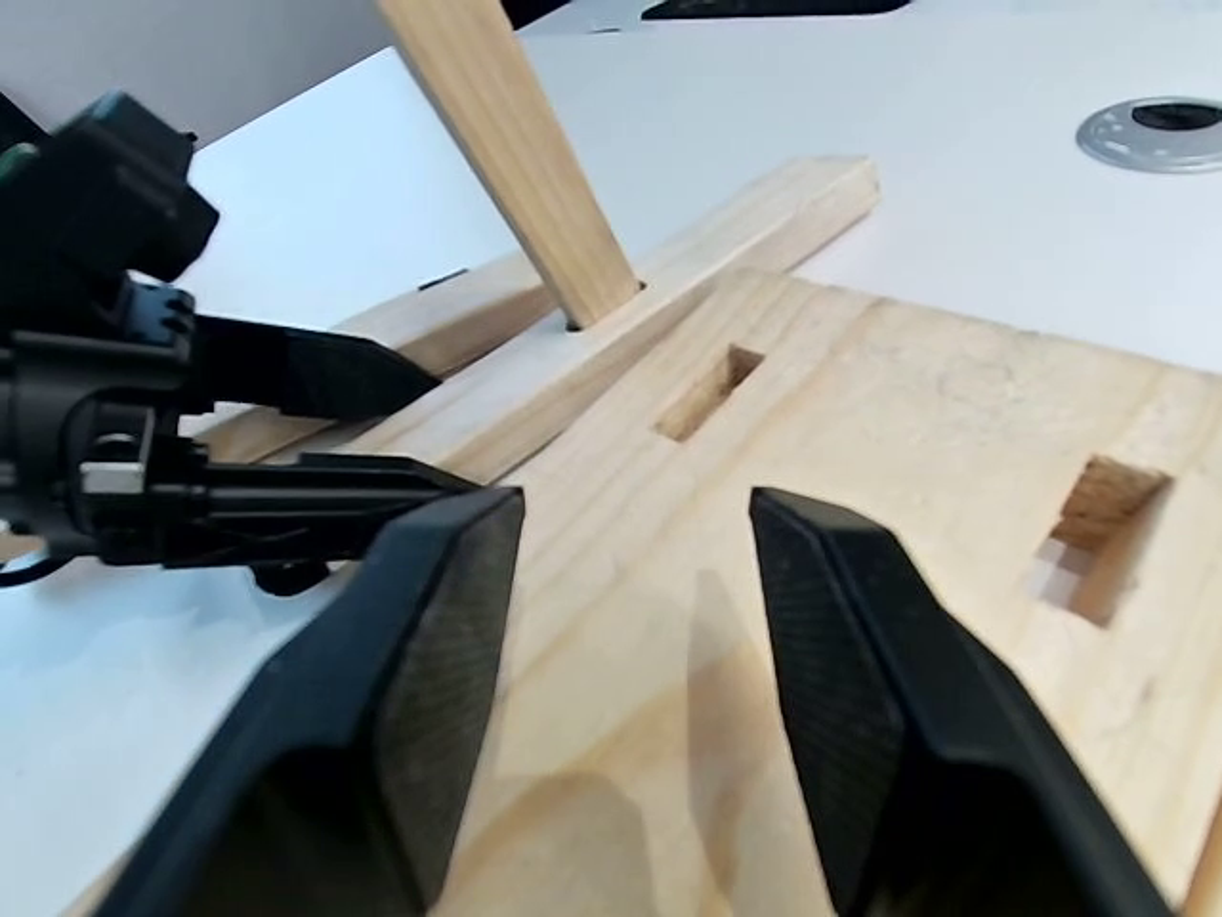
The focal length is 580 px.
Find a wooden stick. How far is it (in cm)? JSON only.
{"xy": [464, 56], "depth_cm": 13.5}
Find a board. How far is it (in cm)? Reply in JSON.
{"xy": [634, 791], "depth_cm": 9.2}
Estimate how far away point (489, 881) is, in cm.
8.9
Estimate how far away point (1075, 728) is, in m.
0.083
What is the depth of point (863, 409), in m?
0.130
